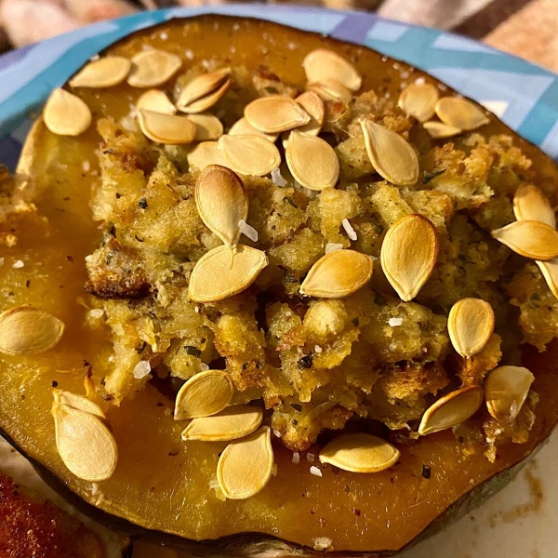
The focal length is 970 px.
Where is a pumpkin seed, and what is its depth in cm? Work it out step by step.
Pixel: (409, 254)
Opposite edges: (403, 299), (415, 214)
Apparent span = sqrt((415 - 403)^2 + (299 - 214)^2) = 86 px
Real span: about 1.6 cm
Distance = focal length * real span / apparent span = 970 * 1.6 / 86 = 18.0 cm
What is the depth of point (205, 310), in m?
0.178
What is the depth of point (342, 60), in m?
0.223
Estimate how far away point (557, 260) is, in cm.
19.0
